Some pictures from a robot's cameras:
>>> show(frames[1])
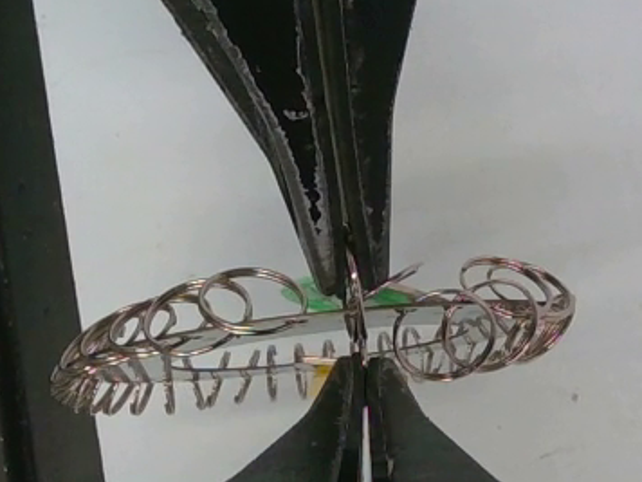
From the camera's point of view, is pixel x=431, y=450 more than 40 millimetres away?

Yes.

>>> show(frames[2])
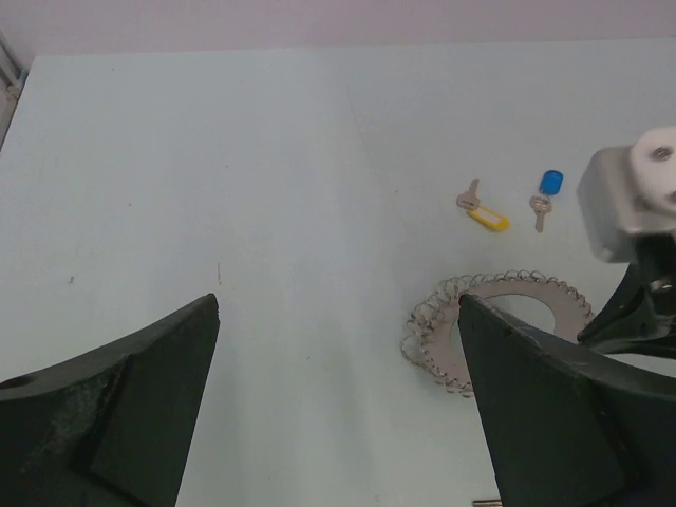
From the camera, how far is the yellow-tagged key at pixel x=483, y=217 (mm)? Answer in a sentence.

The depth is 473 millimetres.

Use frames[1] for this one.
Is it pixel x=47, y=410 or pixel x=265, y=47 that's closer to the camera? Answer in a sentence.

I'd say pixel x=265, y=47.

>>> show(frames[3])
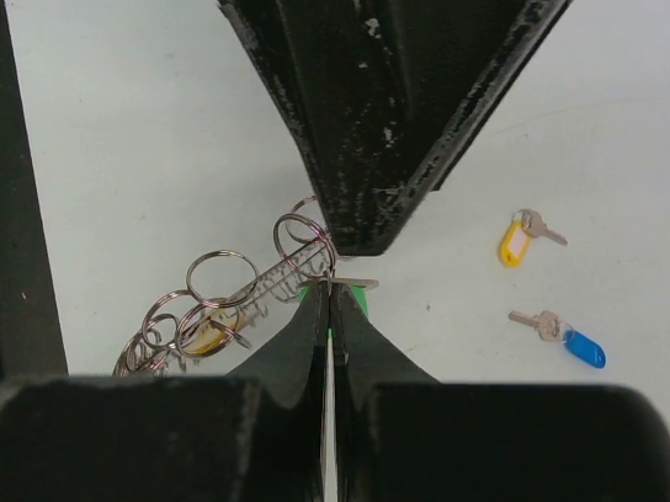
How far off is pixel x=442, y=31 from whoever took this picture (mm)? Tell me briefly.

Estimated at 73 millimetres.

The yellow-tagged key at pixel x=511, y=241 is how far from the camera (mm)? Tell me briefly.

Around 408 millimetres.

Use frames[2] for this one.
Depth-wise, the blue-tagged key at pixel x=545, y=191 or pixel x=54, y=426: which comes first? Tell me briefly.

Should be pixel x=54, y=426.

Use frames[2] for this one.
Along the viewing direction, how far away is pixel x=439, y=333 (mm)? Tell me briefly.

Maybe 377 millimetres.

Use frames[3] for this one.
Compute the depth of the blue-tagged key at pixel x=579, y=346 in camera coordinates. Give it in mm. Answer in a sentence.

The depth is 414 millimetres.

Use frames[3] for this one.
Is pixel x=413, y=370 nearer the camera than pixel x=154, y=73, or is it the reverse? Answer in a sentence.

Pixel x=413, y=370 is closer to the camera.

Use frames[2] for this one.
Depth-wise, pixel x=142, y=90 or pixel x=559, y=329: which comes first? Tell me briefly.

Pixel x=559, y=329, it seems.

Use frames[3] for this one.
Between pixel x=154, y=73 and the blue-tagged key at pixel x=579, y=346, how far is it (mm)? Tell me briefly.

~403 millimetres

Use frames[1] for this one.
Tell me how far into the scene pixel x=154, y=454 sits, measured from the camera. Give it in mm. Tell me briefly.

Somewhere near 351 millimetres.

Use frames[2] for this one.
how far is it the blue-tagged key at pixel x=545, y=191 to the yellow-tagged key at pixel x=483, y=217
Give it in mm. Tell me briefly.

About 99 millimetres.

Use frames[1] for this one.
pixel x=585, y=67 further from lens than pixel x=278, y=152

Yes.

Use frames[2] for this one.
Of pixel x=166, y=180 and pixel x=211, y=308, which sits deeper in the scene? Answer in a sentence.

Pixel x=166, y=180 is further away.

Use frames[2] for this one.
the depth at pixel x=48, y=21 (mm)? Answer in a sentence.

I'd estimate 546 millimetres.

